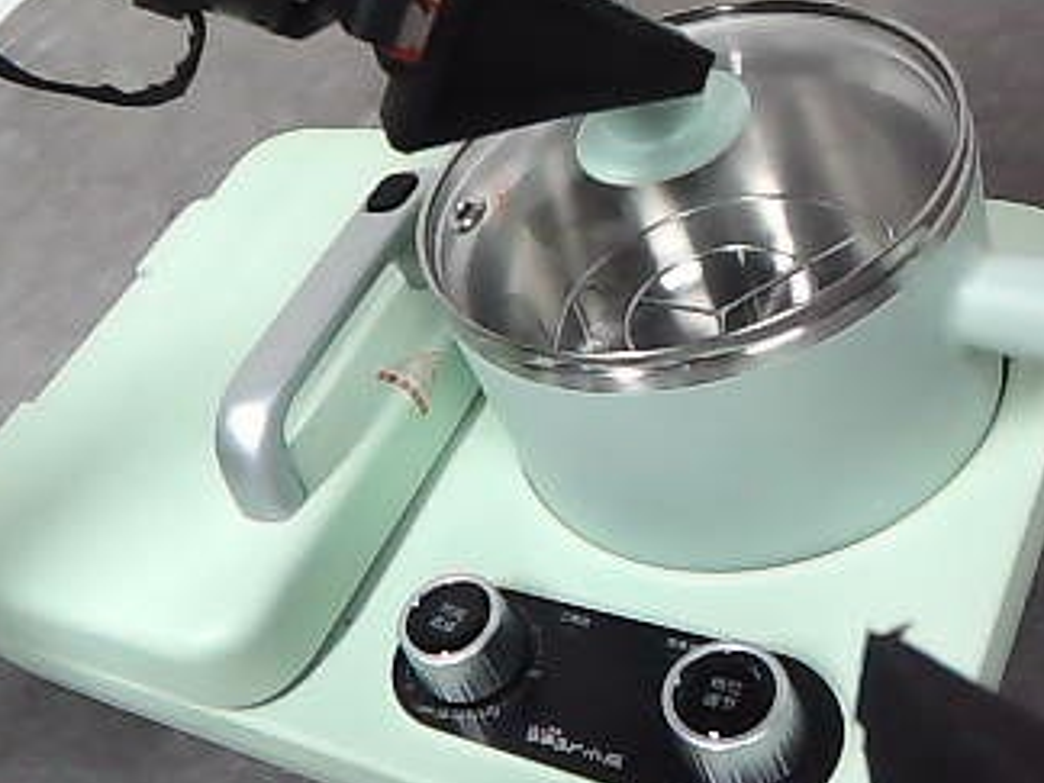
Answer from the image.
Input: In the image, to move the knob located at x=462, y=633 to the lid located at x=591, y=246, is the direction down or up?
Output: Up.
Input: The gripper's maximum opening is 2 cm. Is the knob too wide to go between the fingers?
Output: Yes.
